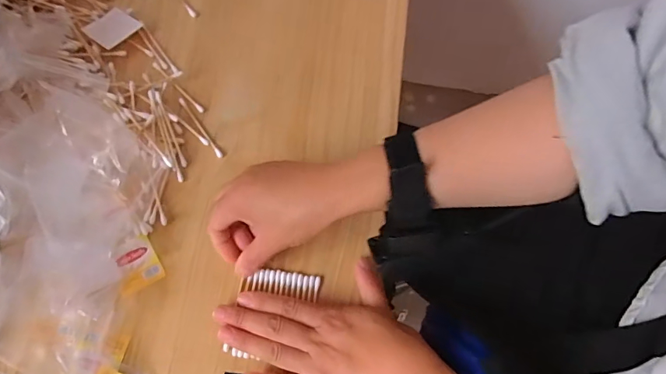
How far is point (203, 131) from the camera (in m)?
0.40
